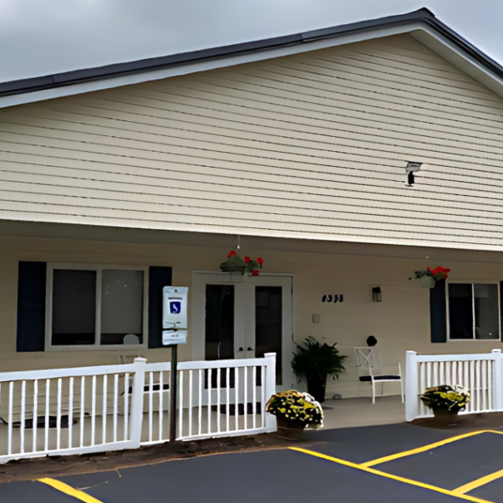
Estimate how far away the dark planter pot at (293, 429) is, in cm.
755.1
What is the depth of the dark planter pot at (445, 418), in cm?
857.0
